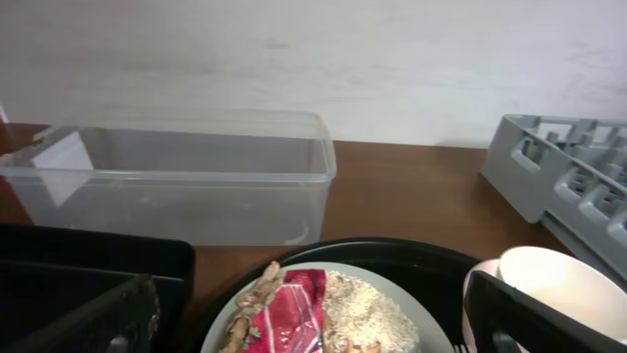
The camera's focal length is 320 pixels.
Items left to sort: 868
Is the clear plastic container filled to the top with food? No, the clear container looks mostly empty.
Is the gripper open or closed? The gripper is open.
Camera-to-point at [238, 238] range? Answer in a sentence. It's 14 inches away.
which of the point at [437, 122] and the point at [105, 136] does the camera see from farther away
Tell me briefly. The point at [437, 122].
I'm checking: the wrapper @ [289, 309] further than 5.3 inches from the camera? yes
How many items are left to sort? 868 items
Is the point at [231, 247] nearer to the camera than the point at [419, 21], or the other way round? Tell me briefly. Looks like the point at [231, 247].
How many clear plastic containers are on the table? One
